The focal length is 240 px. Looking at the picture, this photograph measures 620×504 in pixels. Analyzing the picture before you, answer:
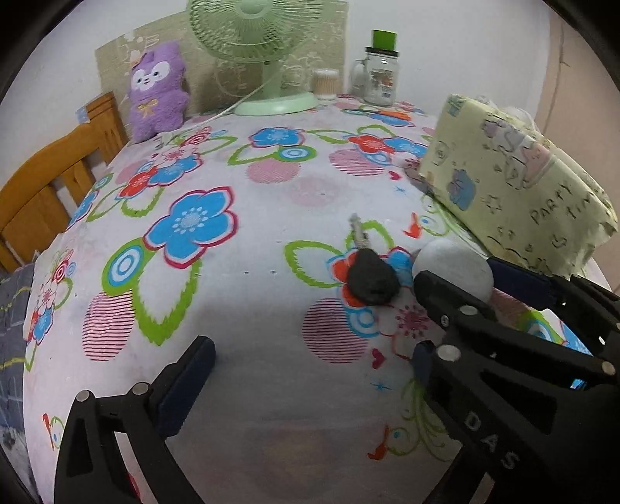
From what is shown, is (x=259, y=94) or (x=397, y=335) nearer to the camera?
(x=397, y=335)

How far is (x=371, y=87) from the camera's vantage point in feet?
1.26

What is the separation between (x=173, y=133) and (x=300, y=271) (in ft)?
1.35

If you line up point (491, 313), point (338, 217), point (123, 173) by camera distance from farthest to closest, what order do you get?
point (123, 173) → point (338, 217) → point (491, 313)

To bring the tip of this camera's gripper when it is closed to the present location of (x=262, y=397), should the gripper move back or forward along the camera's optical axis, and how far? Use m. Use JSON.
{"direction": "back", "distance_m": 0.032}

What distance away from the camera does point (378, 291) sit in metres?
0.13

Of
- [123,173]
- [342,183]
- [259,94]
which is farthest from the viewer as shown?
[259,94]

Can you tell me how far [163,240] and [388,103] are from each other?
50.8 centimetres

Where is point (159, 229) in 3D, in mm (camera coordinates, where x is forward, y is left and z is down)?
(168, 129, -35)

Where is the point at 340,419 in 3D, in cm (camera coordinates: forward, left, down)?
(9.2, -1.3, 6.7)

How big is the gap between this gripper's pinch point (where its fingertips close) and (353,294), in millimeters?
32

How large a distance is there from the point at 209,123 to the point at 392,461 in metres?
0.50

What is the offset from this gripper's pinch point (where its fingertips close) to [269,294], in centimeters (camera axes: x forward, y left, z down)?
(0.2, 2.4, -2.2)

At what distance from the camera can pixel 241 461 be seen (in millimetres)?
78

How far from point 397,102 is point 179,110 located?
510mm

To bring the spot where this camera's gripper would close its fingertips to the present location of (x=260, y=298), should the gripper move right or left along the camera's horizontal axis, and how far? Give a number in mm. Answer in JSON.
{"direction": "left", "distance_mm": 29}

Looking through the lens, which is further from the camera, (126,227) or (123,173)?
(123,173)

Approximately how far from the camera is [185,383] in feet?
0.25

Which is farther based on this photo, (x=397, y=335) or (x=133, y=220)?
(x=133, y=220)

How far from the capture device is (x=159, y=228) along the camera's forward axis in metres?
0.17

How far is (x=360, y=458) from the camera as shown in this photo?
0.263ft

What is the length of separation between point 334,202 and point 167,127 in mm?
404

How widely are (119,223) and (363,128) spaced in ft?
1.11

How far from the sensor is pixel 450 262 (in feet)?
0.39

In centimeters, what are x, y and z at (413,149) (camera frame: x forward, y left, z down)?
(26.2, -13.1, -15.8)

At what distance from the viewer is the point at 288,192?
193 millimetres

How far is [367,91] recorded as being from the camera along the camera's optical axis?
15.58 inches
